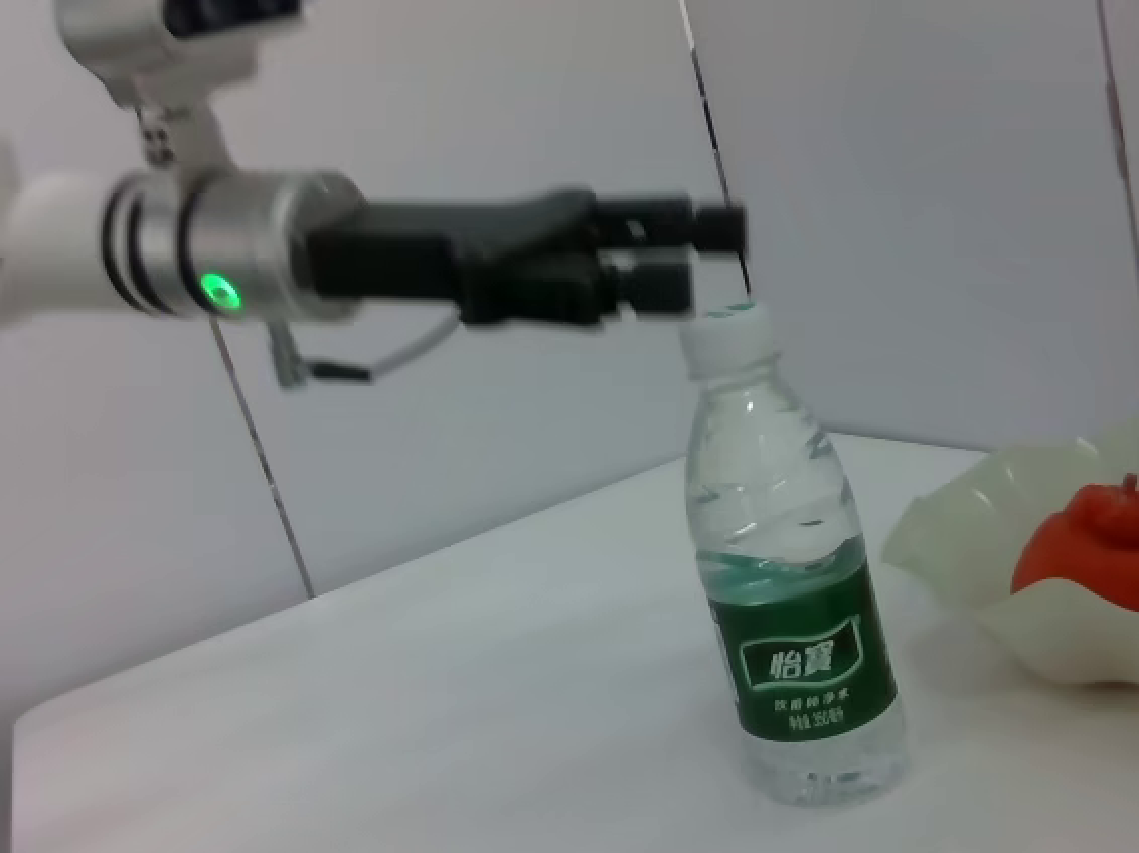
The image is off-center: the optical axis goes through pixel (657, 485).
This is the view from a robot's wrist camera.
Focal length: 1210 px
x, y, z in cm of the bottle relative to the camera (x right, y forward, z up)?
(3.9, 40.4, -1.5)
